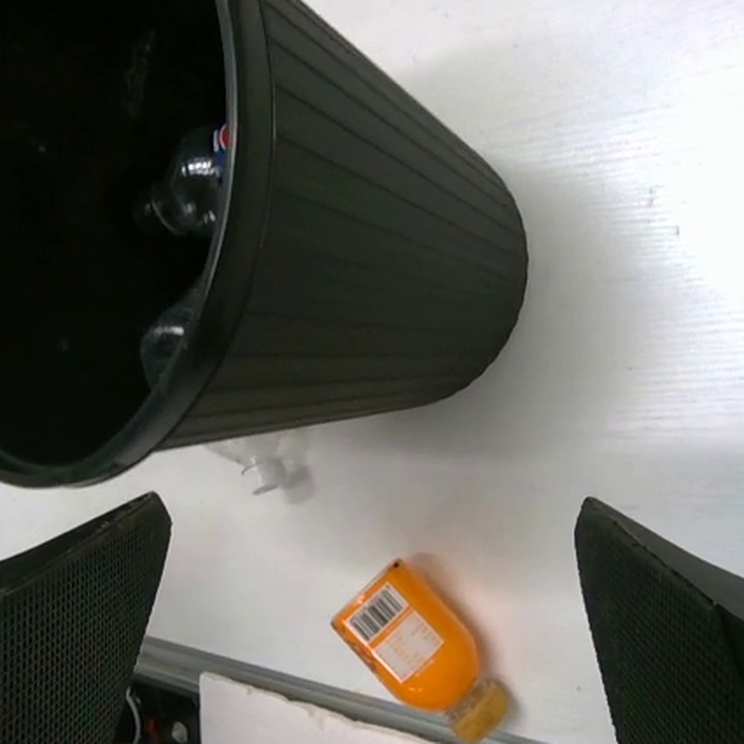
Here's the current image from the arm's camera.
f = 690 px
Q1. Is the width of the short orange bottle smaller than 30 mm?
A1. No

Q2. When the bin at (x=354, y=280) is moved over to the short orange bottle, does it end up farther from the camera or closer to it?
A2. Farther

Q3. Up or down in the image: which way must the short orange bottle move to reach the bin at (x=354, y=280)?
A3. Up

